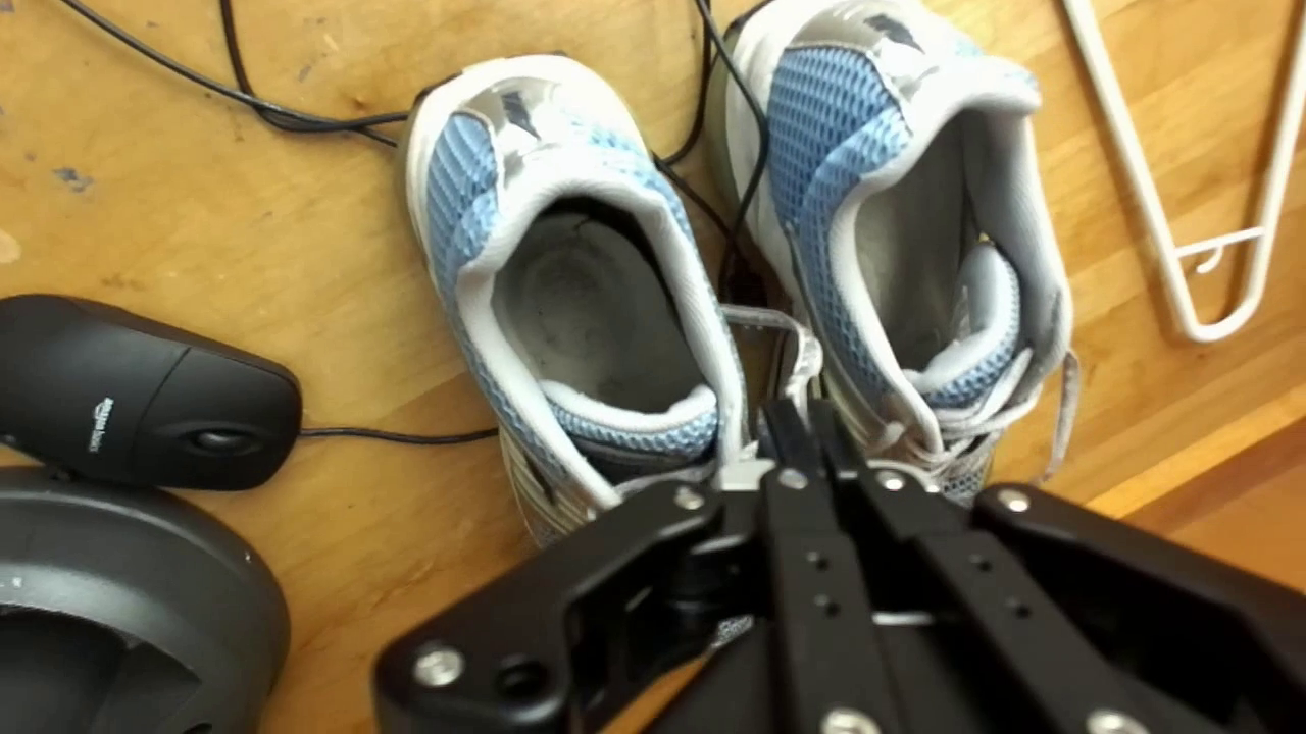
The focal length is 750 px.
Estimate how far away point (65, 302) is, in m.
0.250
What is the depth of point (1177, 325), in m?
0.390
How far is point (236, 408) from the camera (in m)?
0.265
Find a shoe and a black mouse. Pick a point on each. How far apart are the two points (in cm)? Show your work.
Shoe: at (900, 222), depth ≈ 26.7 cm
Black mouse: at (143, 406), depth ≈ 25.0 cm
Gap across the image ≈ 26.7 cm
Depth gap = 26.7 - 25.0 = 1.7 cm
Straight-line distance = sqrt(gap across the image^2 + depth gap^2) = sqrt(26.7^2 + 1.7^2) = 26.8 cm
